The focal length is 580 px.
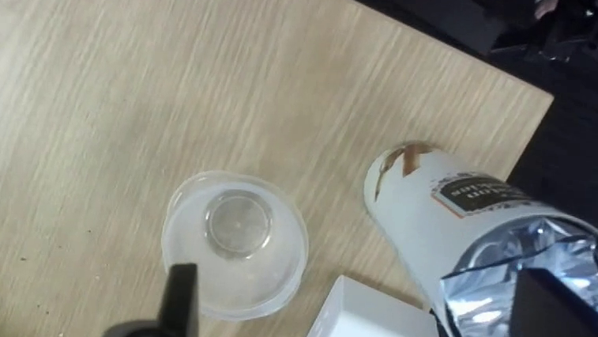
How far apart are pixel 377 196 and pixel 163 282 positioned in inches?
7.15

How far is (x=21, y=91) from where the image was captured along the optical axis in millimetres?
407

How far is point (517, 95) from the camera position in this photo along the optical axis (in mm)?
420

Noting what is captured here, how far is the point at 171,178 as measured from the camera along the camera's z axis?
425 millimetres

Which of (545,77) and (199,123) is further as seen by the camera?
(545,77)

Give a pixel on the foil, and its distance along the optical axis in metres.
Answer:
(483, 308), 0.230 metres

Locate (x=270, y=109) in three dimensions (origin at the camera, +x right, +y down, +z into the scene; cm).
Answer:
(-2.1, -4.2, 41.8)

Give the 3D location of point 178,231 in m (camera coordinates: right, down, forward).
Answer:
(-0.082, 0.043, 0.388)

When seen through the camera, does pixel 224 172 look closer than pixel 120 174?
Yes

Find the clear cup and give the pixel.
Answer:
(236,251)

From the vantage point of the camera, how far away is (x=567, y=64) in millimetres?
1182

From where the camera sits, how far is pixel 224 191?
16.63 inches

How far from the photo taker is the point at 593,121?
120.5 centimetres

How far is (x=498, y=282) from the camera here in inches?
9.01

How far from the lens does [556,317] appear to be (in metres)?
0.140

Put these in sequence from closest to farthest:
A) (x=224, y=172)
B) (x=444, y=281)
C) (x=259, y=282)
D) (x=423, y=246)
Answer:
(x=444, y=281), (x=423, y=246), (x=224, y=172), (x=259, y=282)

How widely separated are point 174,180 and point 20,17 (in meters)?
0.155

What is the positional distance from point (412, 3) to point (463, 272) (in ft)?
3.207

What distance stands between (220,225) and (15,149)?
16.1 cm
